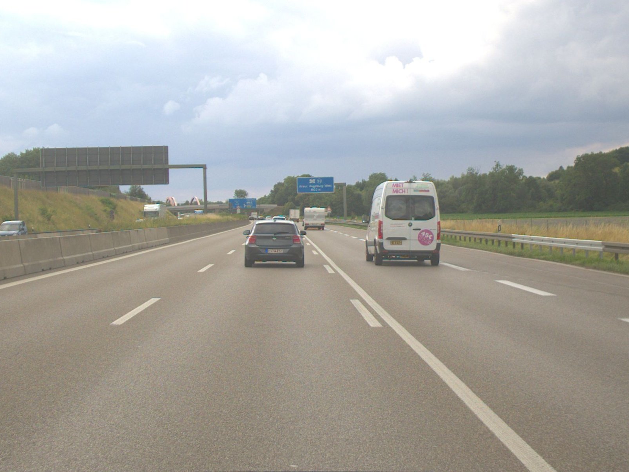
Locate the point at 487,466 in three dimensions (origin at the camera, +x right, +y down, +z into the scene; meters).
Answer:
(1.10, 1.46, 8.60)

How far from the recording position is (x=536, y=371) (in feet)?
46.4

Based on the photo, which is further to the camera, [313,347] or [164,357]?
[313,347]

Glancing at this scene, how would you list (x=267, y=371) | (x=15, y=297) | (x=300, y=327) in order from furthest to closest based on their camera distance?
(x=15, y=297), (x=300, y=327), (x=267, y=371)

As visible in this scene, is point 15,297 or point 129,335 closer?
point 129,335

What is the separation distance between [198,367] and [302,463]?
534 cm

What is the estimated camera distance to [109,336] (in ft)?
57.2

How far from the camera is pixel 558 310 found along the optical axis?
23.1 meters

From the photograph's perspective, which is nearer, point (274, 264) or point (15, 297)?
point (15, 297)

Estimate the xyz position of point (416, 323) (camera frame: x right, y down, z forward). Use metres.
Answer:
(1.54, 1.30, 20.28)

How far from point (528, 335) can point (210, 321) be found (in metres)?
4.74

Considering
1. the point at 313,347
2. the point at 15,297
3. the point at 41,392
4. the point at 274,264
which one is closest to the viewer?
the point at 41,392

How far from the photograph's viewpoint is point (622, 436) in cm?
978

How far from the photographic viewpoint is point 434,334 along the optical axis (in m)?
18.3

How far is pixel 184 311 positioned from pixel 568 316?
20.6 feet

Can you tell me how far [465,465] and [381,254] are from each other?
1420 inches

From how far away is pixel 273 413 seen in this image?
35.1 ft

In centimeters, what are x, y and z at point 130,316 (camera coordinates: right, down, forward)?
(-287, 124, 2098)

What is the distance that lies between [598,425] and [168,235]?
60698 mm

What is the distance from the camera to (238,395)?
38.5 ft

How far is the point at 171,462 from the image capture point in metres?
8.63

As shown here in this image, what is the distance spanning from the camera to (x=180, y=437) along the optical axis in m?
9.52

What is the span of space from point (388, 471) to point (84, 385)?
187 inches
